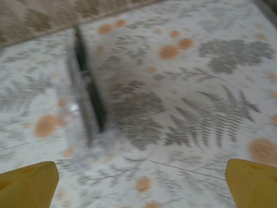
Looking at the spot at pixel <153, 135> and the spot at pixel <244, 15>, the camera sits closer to the spot at pixel <153, 135>.
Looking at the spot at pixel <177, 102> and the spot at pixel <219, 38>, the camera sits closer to the spot at pixel <177, 102>.
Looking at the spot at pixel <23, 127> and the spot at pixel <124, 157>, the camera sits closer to the spot at pixel <124, 157>.
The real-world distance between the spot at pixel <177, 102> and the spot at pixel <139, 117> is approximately 7 centimetres.
